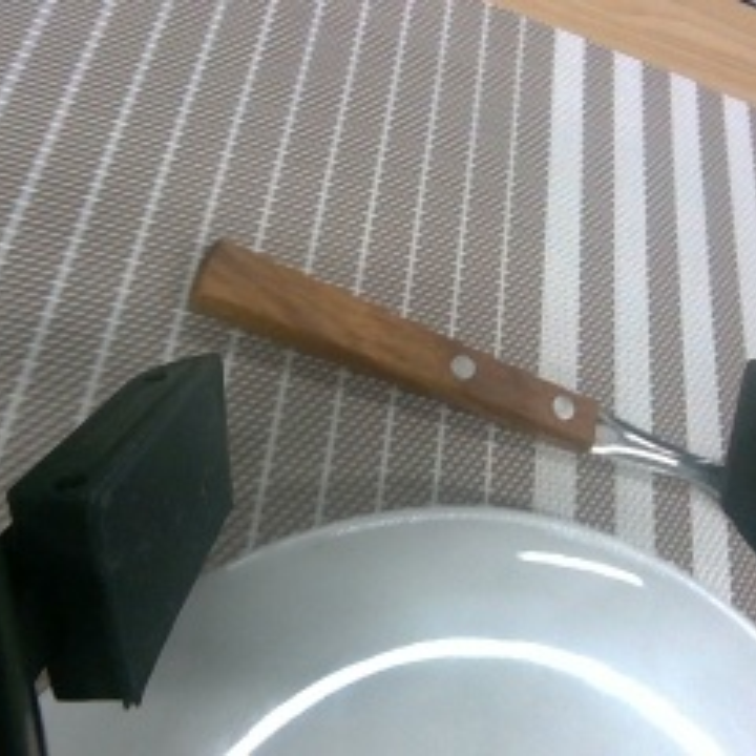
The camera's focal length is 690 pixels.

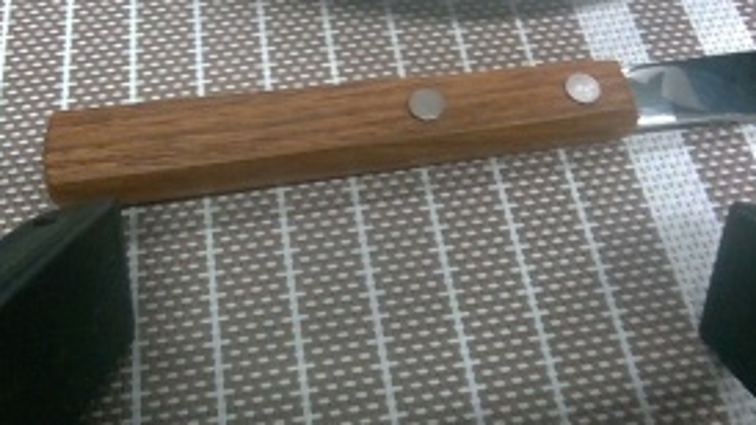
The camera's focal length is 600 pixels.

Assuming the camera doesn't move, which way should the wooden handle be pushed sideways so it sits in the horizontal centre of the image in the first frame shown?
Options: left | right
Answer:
right
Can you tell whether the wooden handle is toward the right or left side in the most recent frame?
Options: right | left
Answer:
left
